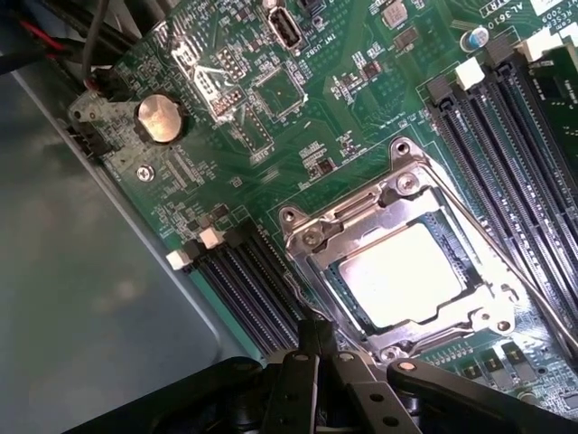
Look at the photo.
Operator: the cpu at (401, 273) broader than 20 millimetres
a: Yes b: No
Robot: a: Yes
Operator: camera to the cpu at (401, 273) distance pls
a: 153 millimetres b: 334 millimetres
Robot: a: 153 millimetres
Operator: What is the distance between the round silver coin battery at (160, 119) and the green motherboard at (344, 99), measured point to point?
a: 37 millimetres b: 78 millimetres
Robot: b: 78 millimetres
